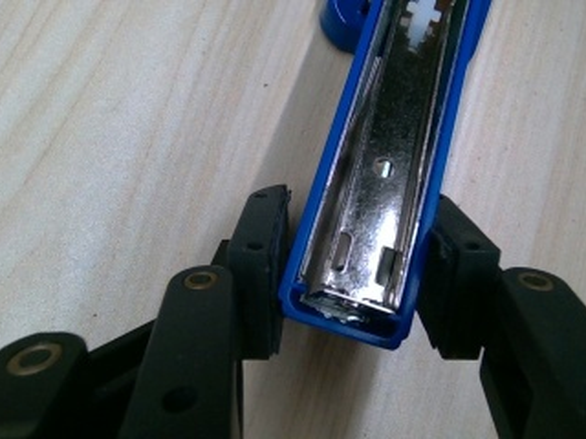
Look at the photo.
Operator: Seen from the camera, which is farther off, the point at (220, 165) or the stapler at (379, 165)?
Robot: The point at (220, 165) is deeper.
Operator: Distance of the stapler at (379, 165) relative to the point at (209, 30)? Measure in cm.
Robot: 7.7 cm
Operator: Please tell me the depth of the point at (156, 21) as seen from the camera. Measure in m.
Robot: It's 0.123 m away.
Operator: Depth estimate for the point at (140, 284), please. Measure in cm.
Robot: It's roughly 11.0 cm from the lens.
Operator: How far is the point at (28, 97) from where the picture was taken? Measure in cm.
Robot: Roughly 11.6 cm from the viewpoint.
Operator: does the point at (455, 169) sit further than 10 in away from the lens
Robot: No
